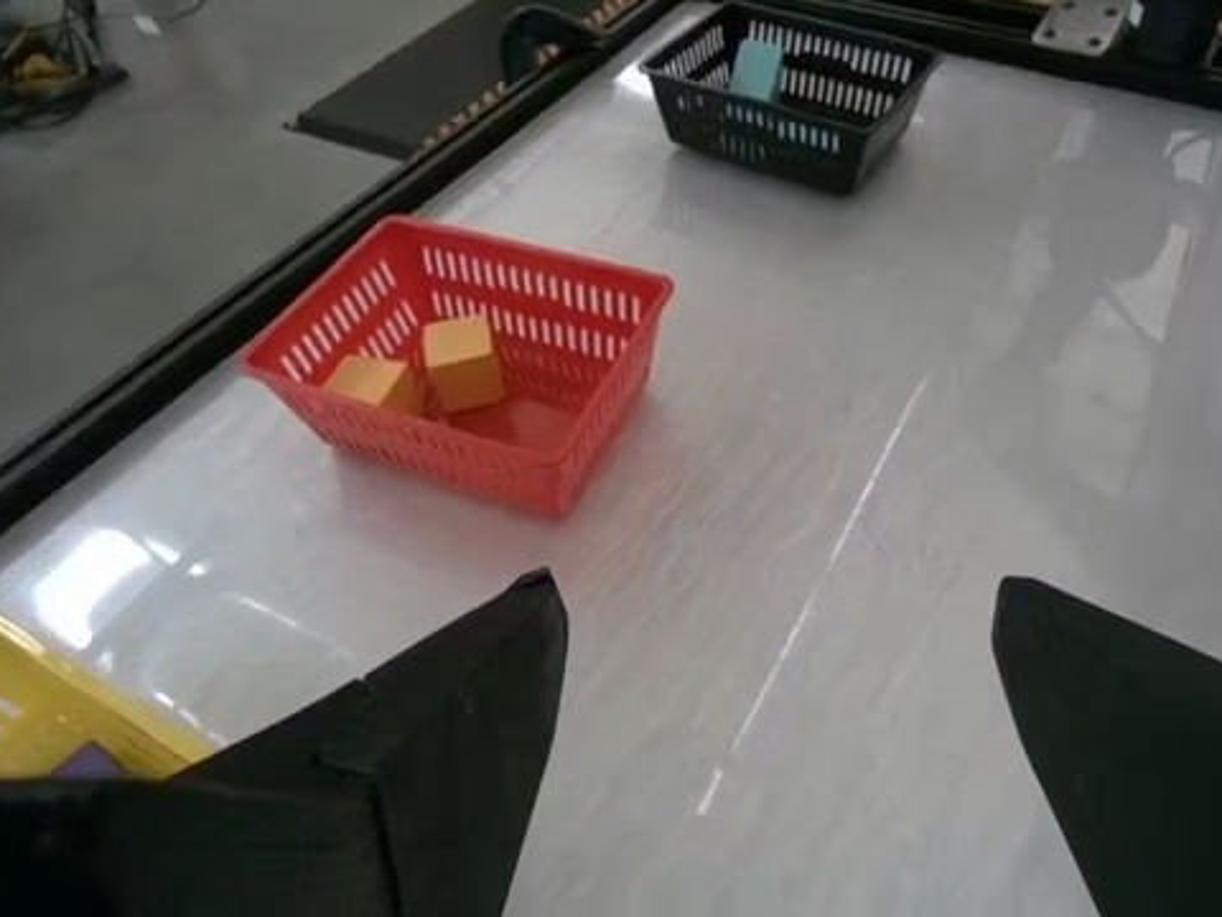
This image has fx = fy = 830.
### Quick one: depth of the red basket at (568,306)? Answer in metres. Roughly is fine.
roughly 0.38 m

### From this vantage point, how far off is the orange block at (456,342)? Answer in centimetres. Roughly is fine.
roughly 37 cm

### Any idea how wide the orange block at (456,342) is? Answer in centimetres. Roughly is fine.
roughly 3 cm

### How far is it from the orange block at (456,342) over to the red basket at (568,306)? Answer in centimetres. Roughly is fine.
roughly 5 cm

